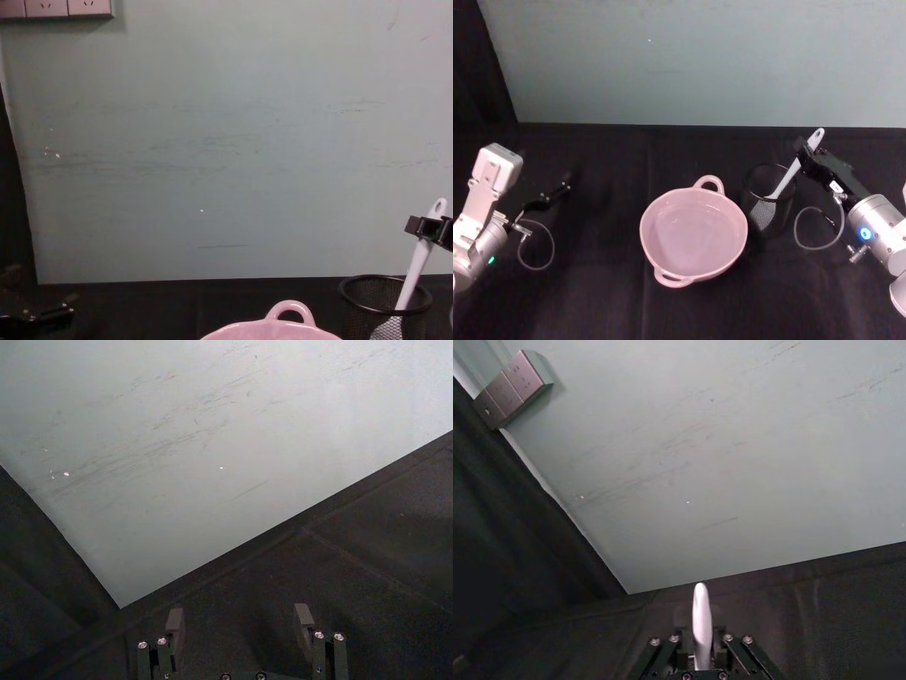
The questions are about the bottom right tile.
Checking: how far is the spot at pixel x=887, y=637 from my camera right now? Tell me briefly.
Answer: Roughly 27.2 cm.
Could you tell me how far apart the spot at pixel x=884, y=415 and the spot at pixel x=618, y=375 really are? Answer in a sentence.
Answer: They're about 58.4 cm apart.
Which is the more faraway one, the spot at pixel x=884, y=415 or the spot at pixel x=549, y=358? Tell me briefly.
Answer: the spot at pixel x=549, y=358
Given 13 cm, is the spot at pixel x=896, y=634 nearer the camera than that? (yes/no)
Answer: no
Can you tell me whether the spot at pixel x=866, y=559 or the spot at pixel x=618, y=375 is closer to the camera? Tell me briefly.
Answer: The spot at pixel x=866, y=559, by the look of it.
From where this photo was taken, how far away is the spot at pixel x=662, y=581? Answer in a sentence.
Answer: The spot at pixel x=662, y=581 sits about 97.6 cm away.
